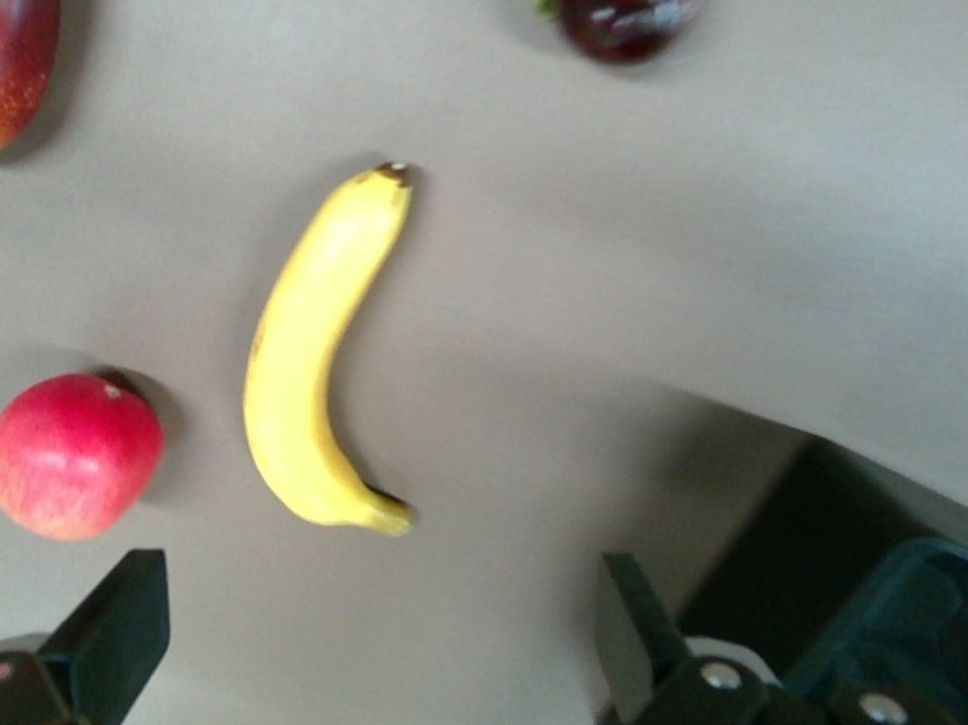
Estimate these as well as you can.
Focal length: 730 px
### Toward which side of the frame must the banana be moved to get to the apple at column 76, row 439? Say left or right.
left

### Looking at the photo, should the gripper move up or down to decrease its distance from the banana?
up

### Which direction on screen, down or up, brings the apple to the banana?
up

